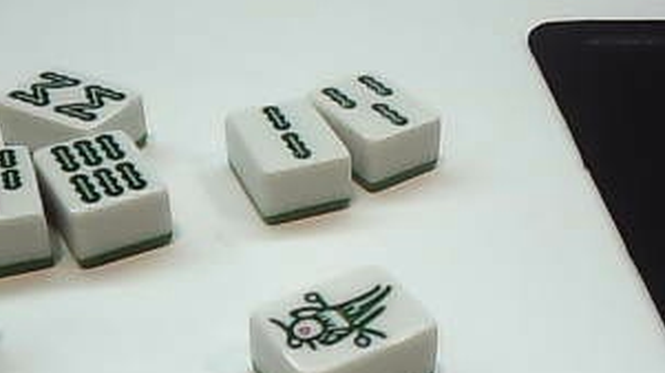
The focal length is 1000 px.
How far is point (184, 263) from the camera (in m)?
0.33
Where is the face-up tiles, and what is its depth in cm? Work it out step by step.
Position in the image: (54, 190)
Endpoints: (51, 213), (156, 178)
Apparent size = sqrt((156 - 51)^2 + (213 - 178)^2) = 111 px
True size: about 3.5 cm
Depth = focal length * true size / apparent size = 1000 * 3.5 / 111 = 31.5 cm
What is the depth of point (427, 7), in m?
0.48
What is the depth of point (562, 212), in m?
0.35
